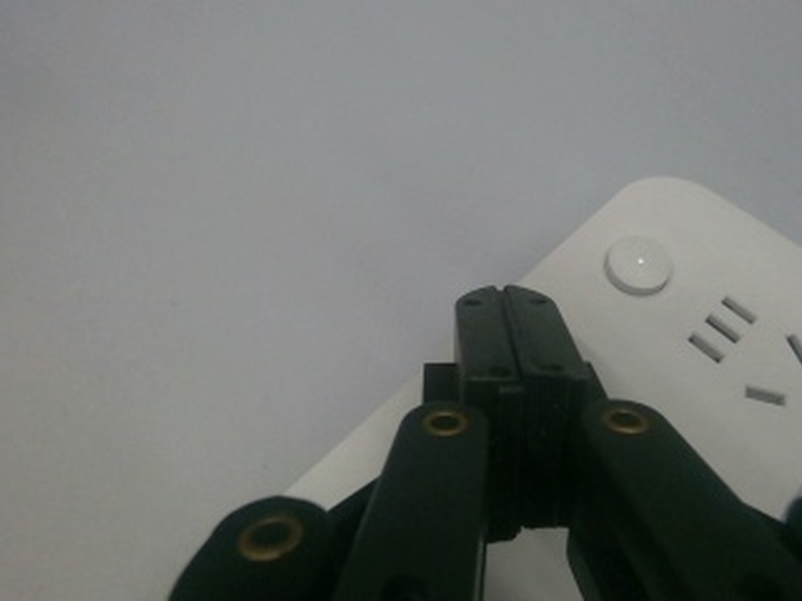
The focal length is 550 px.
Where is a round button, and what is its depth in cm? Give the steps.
Location: (637, 264)
Edges: (605, 265), (670, 265)
Span in pixels = 670 − 605 = 65 px
Physical span ≈ 1.5 cm
Distance from the camera = focal length × physical span ÷ span in pixels = 550 × 1.5 ÷ 65 = 12.7 cm
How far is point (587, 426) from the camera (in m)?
0.07
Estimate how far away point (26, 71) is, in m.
0.20
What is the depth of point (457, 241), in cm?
16.2
